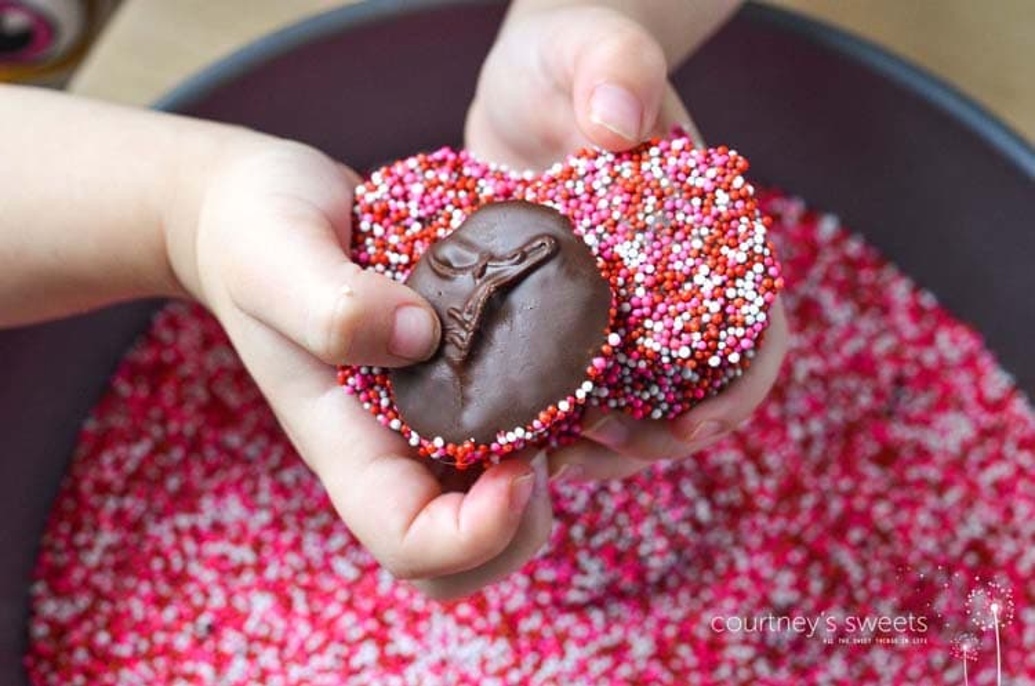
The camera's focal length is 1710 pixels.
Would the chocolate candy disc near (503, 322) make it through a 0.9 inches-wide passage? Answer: No.
